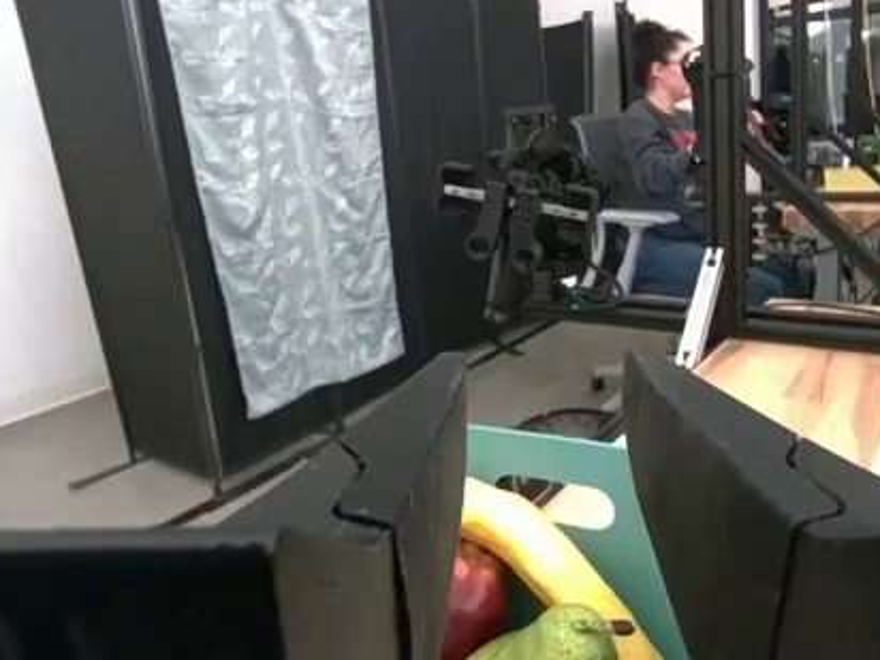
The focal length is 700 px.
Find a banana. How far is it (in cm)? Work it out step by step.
Location: (507, 524)
Edge pixels: (540, 596), (577, 549)
Span in pixels = √((577 − 540)² + (596 − 549)²) = 60 px
True span ≈ 2.5 cm
Depth = focal length × true span ÷ span in pixels = 700 × 2.5 ÷ 60 = 29.2 cm
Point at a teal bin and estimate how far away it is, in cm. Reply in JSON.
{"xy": [507, 453], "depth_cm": 34.1}
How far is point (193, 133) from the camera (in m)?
1.923
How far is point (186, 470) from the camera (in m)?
2.084
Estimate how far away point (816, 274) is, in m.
1.760
